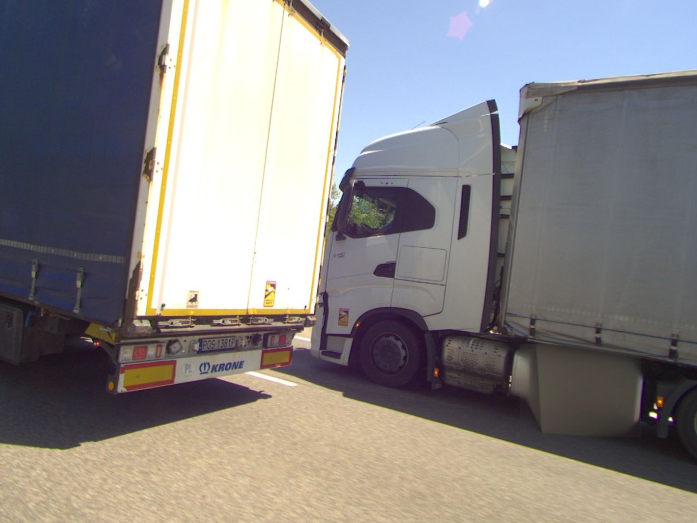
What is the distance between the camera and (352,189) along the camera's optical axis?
436cm

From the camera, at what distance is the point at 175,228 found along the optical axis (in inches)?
132

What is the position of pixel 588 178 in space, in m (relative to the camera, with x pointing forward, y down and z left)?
(6.10, -0.94, -2.80)

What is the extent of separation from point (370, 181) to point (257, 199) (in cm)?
176

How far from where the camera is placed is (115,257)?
3.62 metres

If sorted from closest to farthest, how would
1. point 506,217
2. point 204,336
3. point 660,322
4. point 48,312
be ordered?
point 204,336, point 48,312, point 660,322, point 506,217

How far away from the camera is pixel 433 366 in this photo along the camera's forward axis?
686 centimetres

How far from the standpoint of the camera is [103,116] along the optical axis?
380 cm

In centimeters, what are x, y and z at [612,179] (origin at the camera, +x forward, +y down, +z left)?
(598, -90, -300)

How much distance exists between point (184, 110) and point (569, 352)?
6.13m

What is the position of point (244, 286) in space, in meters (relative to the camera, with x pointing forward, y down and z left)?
(3.08, 0.15, 0.65)

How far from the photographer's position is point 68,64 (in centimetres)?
405

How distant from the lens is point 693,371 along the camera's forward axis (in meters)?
6.18

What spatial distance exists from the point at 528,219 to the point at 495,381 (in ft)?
6.68

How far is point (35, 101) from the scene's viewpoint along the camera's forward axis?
4258 mm

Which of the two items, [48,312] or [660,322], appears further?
[660,322]

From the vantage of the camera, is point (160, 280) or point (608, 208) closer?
point (160, 280)

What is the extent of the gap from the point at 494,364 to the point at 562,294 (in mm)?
1203

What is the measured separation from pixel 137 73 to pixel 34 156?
1373 mm

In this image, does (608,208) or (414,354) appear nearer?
(608,208)

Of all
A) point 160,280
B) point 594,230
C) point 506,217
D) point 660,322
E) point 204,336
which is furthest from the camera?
point 506,217

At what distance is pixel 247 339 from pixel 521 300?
427 cm

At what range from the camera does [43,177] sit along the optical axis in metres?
4.12
